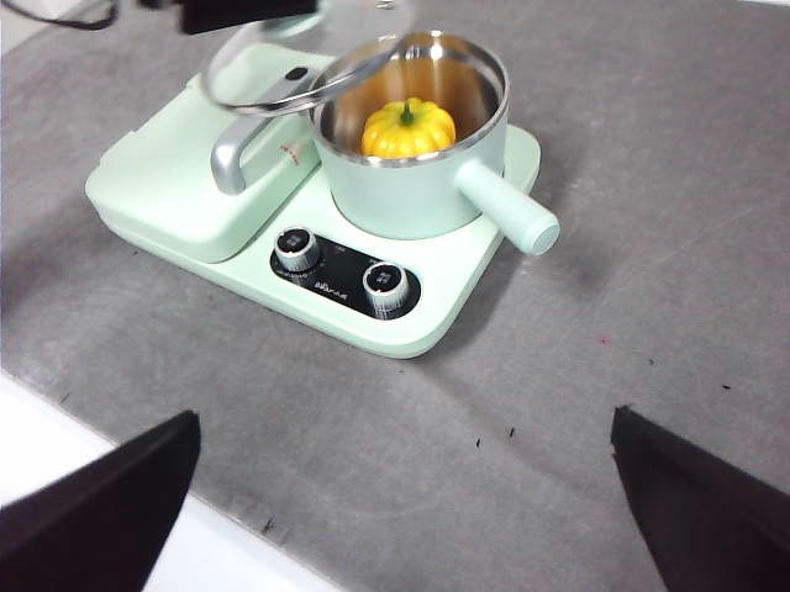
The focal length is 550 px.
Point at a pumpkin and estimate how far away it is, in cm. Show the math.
Pixel: (407, 130)
Edges: (363, 128), (456, 128)
Size in pixels = 456 − 363 = 93 px
True size ≈ 7.9 cm
Depth = focal length × true size / size in pixels = 550 × 7.9 / 93 = 46.7 cm
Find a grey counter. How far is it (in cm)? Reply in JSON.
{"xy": [642, 310], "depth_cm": 45.9}
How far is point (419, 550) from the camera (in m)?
0.373
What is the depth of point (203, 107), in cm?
54.1
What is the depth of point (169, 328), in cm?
50.2
